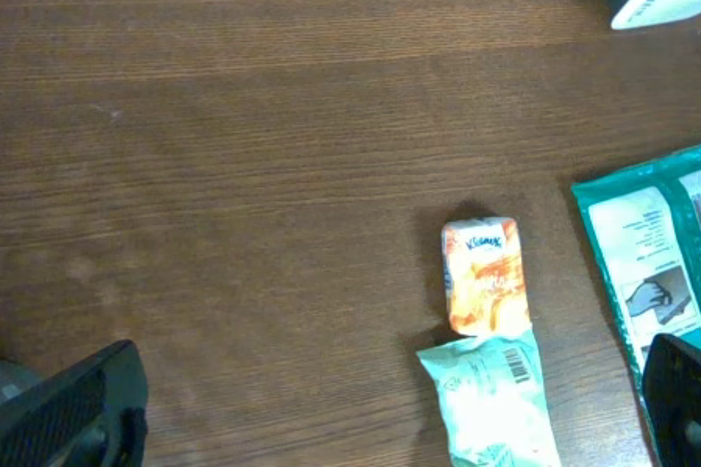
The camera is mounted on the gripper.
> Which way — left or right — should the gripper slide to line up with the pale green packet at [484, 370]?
right
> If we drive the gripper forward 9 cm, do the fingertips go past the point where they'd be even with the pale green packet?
no
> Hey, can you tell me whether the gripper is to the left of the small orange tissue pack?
yes
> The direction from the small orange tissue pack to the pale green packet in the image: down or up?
down
